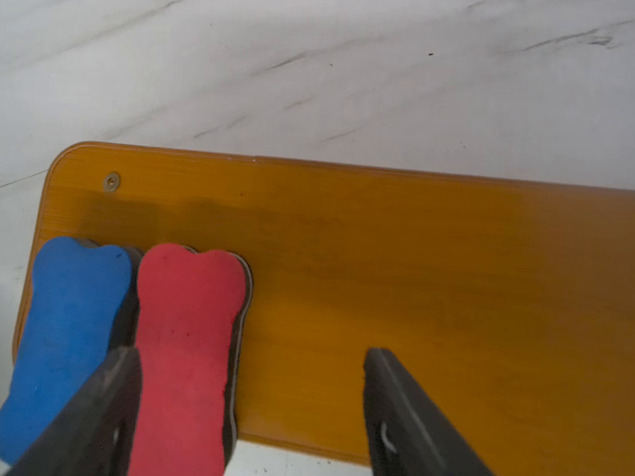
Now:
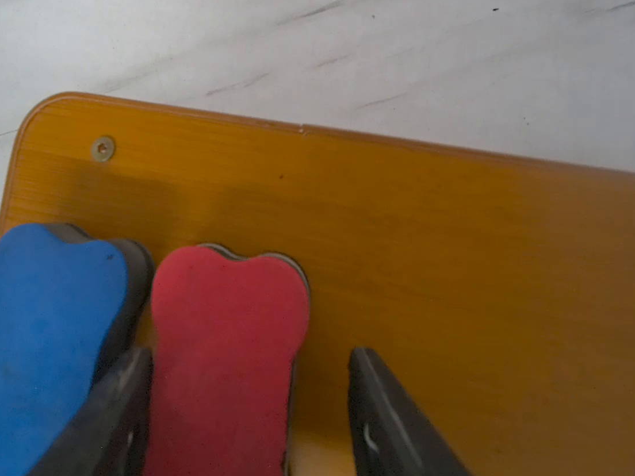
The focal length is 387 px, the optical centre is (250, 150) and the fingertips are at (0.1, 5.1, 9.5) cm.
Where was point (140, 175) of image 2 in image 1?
[138, 199]
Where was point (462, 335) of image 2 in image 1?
[379, 302]
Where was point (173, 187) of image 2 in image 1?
[163, 206]
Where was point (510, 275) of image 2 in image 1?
[410, 256]
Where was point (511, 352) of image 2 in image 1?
[415, 313]
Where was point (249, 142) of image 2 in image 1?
[218, 171]
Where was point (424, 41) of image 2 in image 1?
[374, 83]
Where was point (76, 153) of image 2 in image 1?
[91, 186]
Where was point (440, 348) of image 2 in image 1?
[364, 313]
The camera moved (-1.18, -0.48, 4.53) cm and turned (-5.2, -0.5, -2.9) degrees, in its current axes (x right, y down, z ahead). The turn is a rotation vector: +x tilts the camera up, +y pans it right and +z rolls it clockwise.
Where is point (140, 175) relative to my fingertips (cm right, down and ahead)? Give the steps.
Match in image 1: (138, 199)
Lens distortion: small, but non-square pixels can throw off triangulation
Estimated depth: about 12.1 cm
Right of the camera = (x - centre x) * depth / focal length = (140 - 250) * 12.1 / 387 = -3.4 cm
Down from the camera = (y - centre y) * depth / focal length = (175 - 150) * 12.1 / 387 = 0.8 cm
From the fingertips = (right, down, depth) - fingertips = (-3.4, 0.8, 12.1) - (0.1, 5.1, 9.5) = (-3.5, -4.3, 2.6) cm
If I closed now, would that point be between the fingertips? no
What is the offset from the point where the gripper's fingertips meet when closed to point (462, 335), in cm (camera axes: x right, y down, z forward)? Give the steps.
Match in image 1: (379, 302)
Lens distortion: small
With the camera's turn undone = (379, 302) rotated by (5.2, 0.5, 2.9) degrees = (372, 269)
Disparity in x = 372 - 462 = -90 px
Pixels from centre = 372 - 250 = 122 px
Depth = (focal length * move right - pixels from centre * move ahead) / disparity = (387 * (-1.18) - 122 * 4.53) / (-90) = (-456.66 - 552.66) / (-90) = -1009.32 / (-90) = 11.2 cm
Right of the camera: about 6.2 cm
Down from the camera: about 5.0 cm
From the fingertips = (right, down, depth) - fingertips = (6.2, 5.0, 11.2) - (0.1, 5.1, 9.5) = (6.1, -0.1, 1.7) cm
If I closed now, would that point be between the fingertips? no
